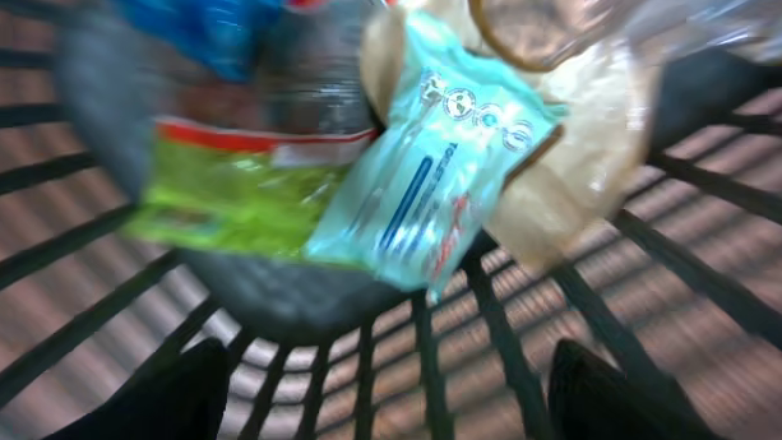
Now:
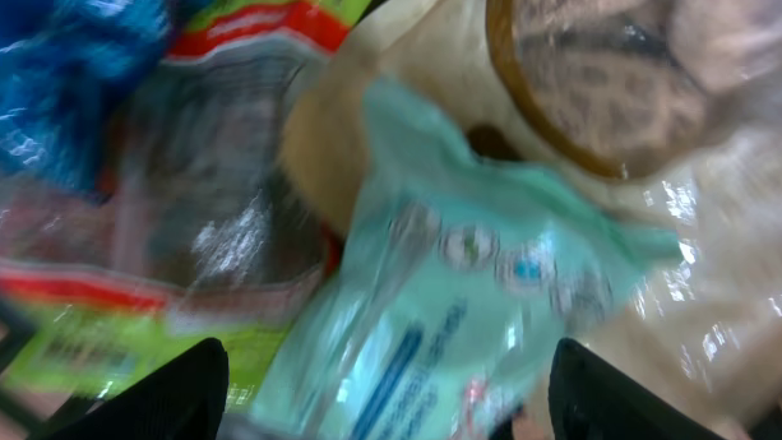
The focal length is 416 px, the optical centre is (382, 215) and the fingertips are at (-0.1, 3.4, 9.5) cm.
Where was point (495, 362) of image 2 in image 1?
[473, 179]
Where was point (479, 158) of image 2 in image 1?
[466, 52]
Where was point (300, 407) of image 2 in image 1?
[351, 219]
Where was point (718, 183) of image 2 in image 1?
[583, 76]
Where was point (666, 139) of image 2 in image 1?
[557, 52]
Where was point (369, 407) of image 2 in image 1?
[396, 214]
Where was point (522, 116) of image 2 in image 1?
[486, 41]
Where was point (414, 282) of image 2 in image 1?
[429, 125]
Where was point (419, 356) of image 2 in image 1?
[429, 175]
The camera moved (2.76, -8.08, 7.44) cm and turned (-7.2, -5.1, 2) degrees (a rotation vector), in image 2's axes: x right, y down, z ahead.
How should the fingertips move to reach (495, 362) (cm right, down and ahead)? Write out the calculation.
Same point in image 1: (473, 179)
Lens distortion: small
With the camera's turn undone = (473, 179) rotated by (7.2, 5.1, -2) degrees = (513, 120)
Disparity in y = 120 - 362 = -242 px
Pixels from centre = 120 - 215 = -95 px
Depth = (focal length × move down - pixels from centre × move ahead) / disparity = (416 × (-8.08) - (-95) × 7.44) / (-242) = (-3361.28 - (-706.8)) / (-242) = -2654.48 / (-242) = 11.0 cm
Right of the camera = (x - centre x) × depth / focal length = (495 - 382) × 11.0 / 416 = 3.0 cm
Down from the camera = (y - centre y) × depth / focal length = (362 - 215) × 11.0 / 416 = 3.9 cm
Offset = (right, down, depth) - fingertips = (3.0, 3.9, 11.0) - (-0.1, 3.4, 9.5) = (3.1, 0.5, 1.5) cm
If I closed now, would that point be between the fingertips? maybe
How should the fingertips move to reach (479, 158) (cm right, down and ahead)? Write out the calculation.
Same point in image 1: (466, 52)
Lens distortion: small
With the camera's turn undone = (466, 52) rotated by (7.2, 5.1, -2) degrees = (505, -20)
Disparity in y = -20 - 158 = -178 px
Pixels from centre = -20 - 215 = -235 px
Depth = (focal length × move down - pixels from centre × move ahead) / disparity = (416 × (-8.08) - (-235) × 7.44) / (-178) = (-3361.28 - (-1748.4)) / (-178) = -1612.88 / (-178) = 9.1 cm
Right of the camera = (x - centre x) × depth / focal length = (479 - 382) × 9.1 / 416 = 2.1 cm
Down from the camera = (y - centre y) × depth / focal length = (158 - 215) × 9.1 / 416 = -1.2 cm
Offset = (right, down, depth) - fingertips = (2.1, -1.2, 9.1) - (-0.1, 3.4, 9.5) = (2.2, -4.6, -0.4) cm
If I closed now, would that point be between the fingertips? no
